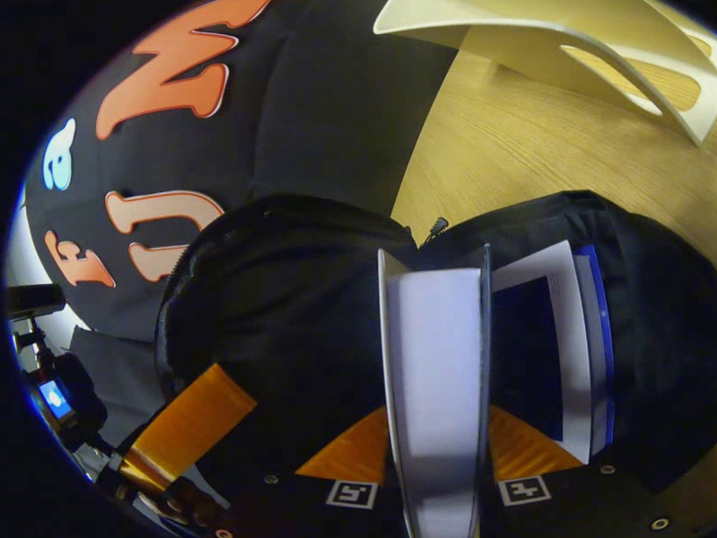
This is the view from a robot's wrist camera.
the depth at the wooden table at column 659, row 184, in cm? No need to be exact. About 10 centimeters from the camera.
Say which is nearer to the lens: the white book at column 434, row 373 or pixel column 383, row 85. It's the white book at column 434, row 373.
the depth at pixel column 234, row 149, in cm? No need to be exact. Approximately 45 centimeters.
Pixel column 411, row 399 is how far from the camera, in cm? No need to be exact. Its depth is about 9 centimeters.
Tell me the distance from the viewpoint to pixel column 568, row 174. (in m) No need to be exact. The camera is 0.18 meters from pixel column 568, row 174.
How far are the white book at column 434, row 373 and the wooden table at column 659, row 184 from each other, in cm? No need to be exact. They're about 19 centimeters apart.
